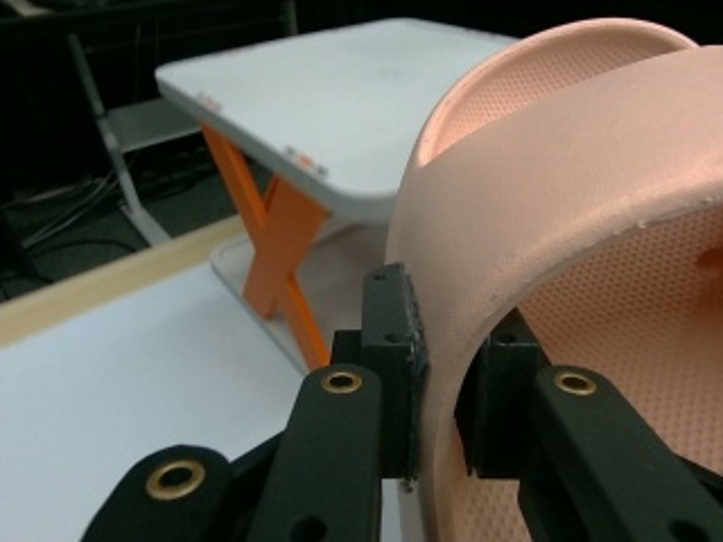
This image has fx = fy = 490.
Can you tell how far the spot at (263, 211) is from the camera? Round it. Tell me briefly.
Approximately 30 cm.
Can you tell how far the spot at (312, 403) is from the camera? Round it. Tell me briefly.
Approximately 7 cm.
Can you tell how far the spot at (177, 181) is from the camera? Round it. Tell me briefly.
Approximately 208 cm.
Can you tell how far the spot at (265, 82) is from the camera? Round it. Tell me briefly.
Approximately 32 cm.
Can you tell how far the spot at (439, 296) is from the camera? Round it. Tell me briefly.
Approximately 8 cm.
